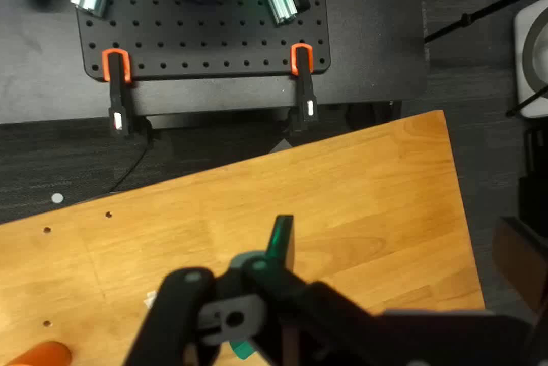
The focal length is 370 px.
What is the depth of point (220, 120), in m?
1.22
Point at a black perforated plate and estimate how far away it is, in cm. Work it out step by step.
Position in the image: (189, 39)
Edges: (80, 40), (328, 36)
Apparent size = √((328 - 80)² + (40 - 36)²) = 248 px
Actual size ≈ 30.3 cm
Distance from the camera = focal length · actual size / apparent size = 370 · 30.3 / 248 = 45.2 cm
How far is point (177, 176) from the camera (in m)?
1.22
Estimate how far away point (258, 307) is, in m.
0.11
